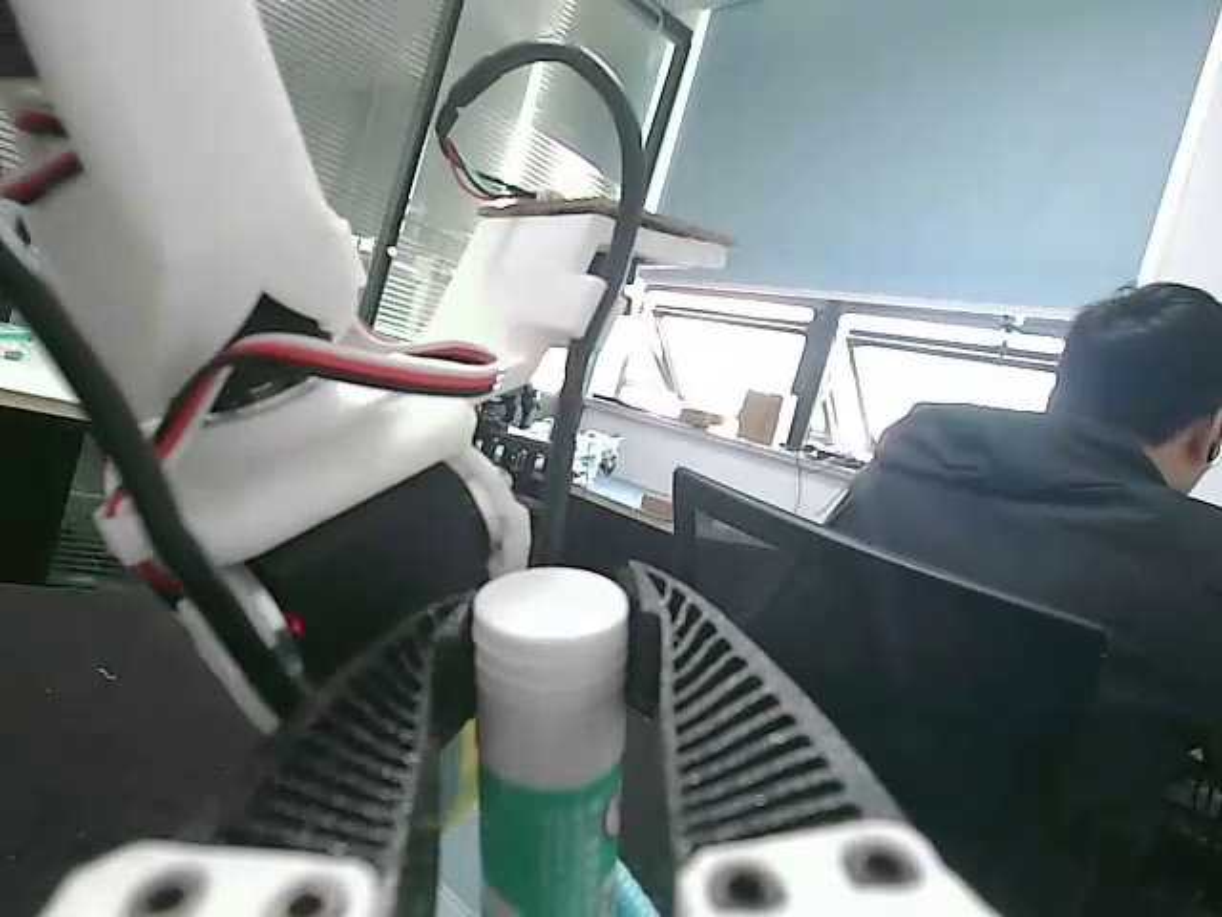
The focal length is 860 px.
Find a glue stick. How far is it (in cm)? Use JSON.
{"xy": [550, 767], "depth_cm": 12.0}
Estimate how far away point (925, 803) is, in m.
0.711
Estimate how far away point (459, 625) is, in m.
0.117
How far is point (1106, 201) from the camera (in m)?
2.335
